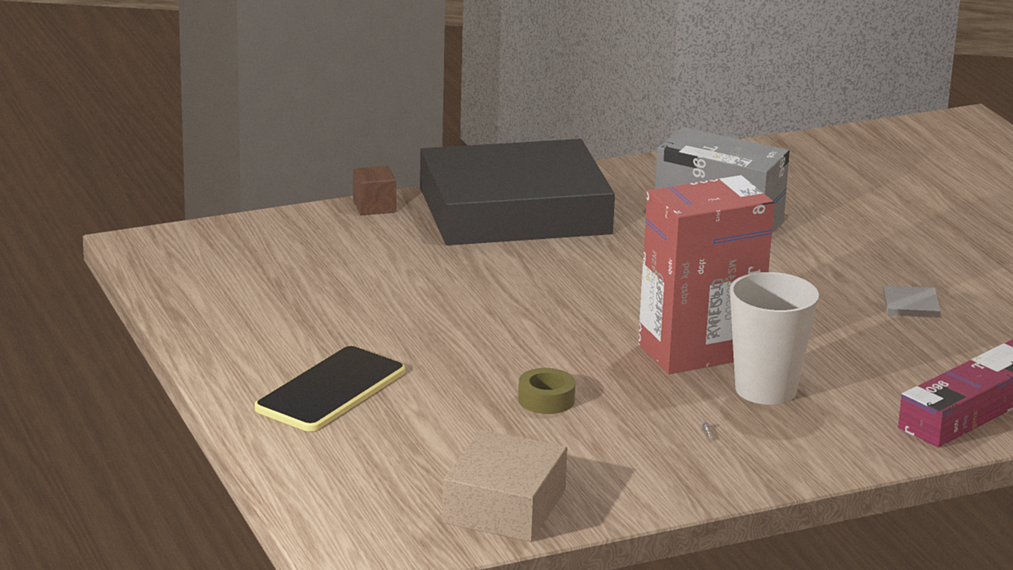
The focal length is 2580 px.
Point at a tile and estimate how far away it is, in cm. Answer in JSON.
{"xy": [911, 301], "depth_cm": 247.3}
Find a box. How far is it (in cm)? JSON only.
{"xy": [699, 267], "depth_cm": 230.3}
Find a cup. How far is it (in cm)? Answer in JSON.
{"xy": [770, 334], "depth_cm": 225.5}
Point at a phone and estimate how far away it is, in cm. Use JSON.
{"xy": [329, 388], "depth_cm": 228.3}
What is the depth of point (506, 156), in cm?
265.8
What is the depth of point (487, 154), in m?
2.660
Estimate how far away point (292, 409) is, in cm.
224.7
